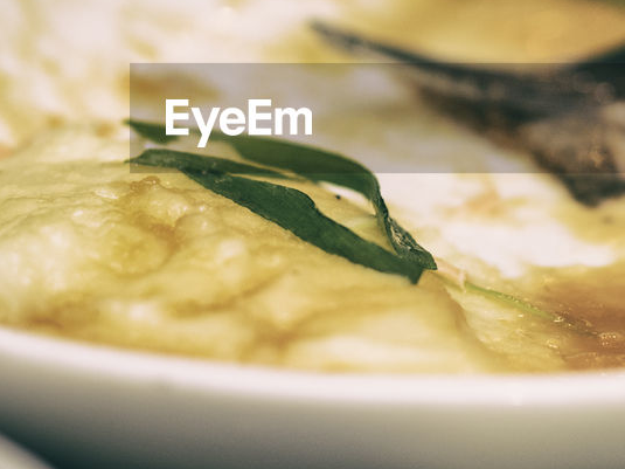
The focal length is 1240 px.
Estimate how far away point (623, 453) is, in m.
0.113
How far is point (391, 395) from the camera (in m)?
0.110
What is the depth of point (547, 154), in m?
0.190
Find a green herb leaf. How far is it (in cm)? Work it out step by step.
Location: (314, 170)
Opposite edges: (131, 119), (437, 263)
Span in the image = √((437 - 131)² + (263 - 119)²) = 338 px
Actual span ≈ 4.3 cm
Distance = focal length · actual span / span in the image = 1240 · 4.3 / 338 = 15.8 cm
